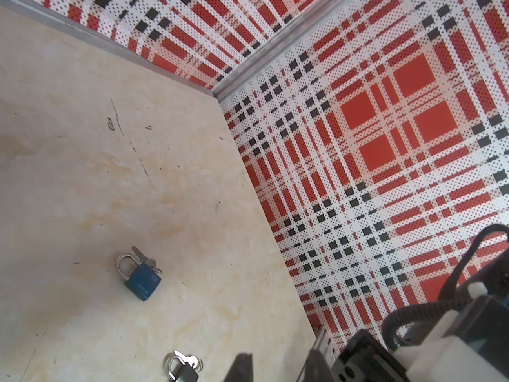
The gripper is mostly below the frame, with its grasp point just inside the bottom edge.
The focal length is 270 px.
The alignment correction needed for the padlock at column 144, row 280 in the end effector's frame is 0.178 m to the left and 0.144 m down.
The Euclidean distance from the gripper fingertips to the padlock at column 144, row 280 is 0.321 m.
